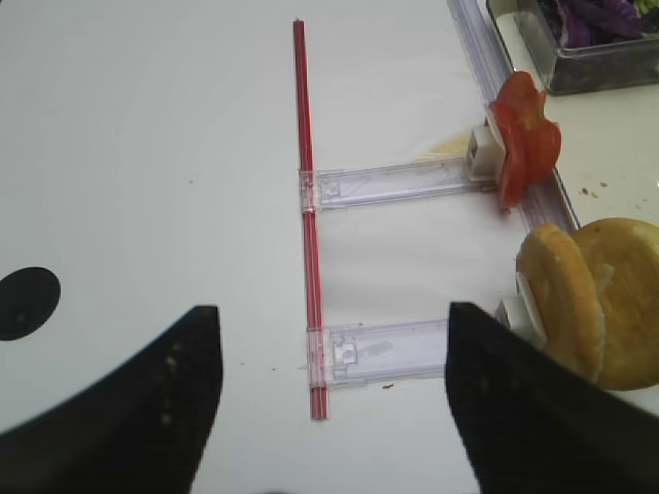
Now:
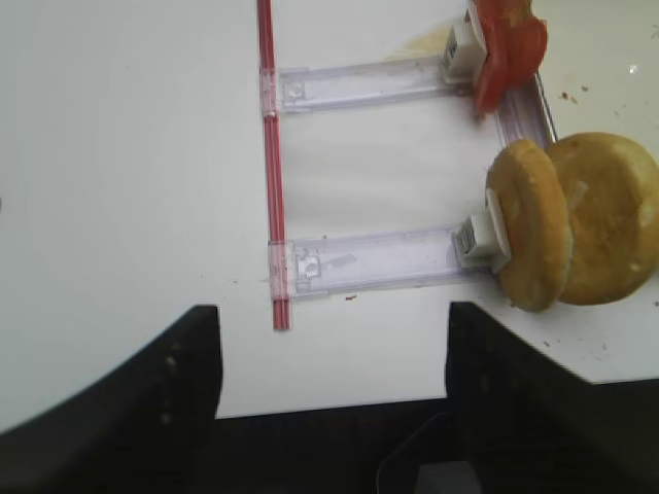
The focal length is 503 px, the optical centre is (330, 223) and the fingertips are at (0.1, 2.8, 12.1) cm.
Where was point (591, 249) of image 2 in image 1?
[625, 330]
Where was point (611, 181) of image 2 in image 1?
[636, 261]
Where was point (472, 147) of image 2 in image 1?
[499, 239]
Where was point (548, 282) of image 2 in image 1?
[584, 358]
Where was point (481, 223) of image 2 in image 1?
[514, 307]
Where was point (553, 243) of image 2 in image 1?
[584, 317]
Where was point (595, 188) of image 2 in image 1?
[621, 270]
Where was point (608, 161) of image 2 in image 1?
[630, 242]
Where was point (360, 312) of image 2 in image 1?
[397, 401]
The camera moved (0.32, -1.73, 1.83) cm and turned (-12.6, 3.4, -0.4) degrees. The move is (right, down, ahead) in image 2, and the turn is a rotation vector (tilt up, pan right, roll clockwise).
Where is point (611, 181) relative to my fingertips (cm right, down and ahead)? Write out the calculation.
In image 1: (636, 261)
Lens distortion: small
Without the rotation = (636, 261) rotated by (12.6, -3.4, 0.4) degrees = (599, 152)
Shift in y = 152 - 181 = -29 px
Pixels from centre = 152 - 223 = -71 px
Depth = (focal length · move down - pixels from centre · move ahead) / shift = (503 · (-1.73) - (-71) · 1.83) / (-29) = (-870.19 - (-129.93)) / (-29) = -740.26 / (-29) = 25.5 cm
Right of the camera = (x - centre x) · depth / focal length = (611 - 330) · 25.5 / 503 = 14.2 cm
Down from the camera = (y - centre y) · depth / focal length = (181 - 223) · 25.5 / 503 = -2.1 cm
From the fingertips = (right, down, depth) - fingertips = (14.2, -2.1, 25.5) - (0.1, 2.8, 12.1) = (14.1, -4.9, 13.4) cm
Would closing now pinch that exact spot? no
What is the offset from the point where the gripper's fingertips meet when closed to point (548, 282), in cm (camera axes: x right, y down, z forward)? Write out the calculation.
In image 1: (584, 358)
Lens distortion: small
Without the rotation = (584, 358) rotated by (12.6, -3.4, 0.4) degrees = (539, 244)
Shift in y = 244 - 282 = -38 px
Pixels from centre = 244 - 223 = 21 px
Depth = (focal length · move down - pixels from centre · move ahead) / shift = (503 · (-1.73) - 21 · 1.83) / (-38) = (-870.19 - 38.43) / (-38) = -908.62 / (-38) = 23.9 cm
Right of the camera ≈ 10.2 cm
Down from the camera ≈ 2.8 cm
From the fingertips = (right, down, depth) - fingertips = (10.2, 2.8, 23.9) - (0.1, 2.8, 12.1) = (10.1, 0.0, 11.8) cm
Would closing now pinch that exact spot? no
